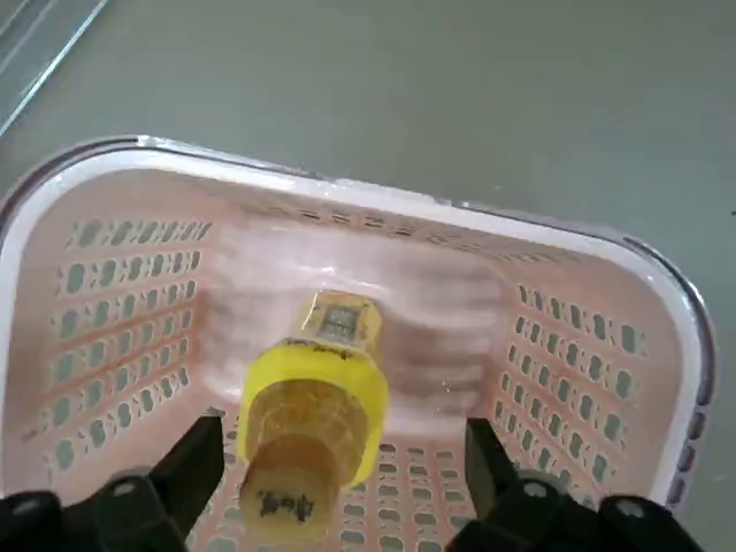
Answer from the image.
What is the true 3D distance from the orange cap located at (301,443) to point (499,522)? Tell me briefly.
About 7.6 cm apart.
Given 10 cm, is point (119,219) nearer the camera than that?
No
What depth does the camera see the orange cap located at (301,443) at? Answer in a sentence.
The camera is 14.4 cm from the orange cap located at (301,443).
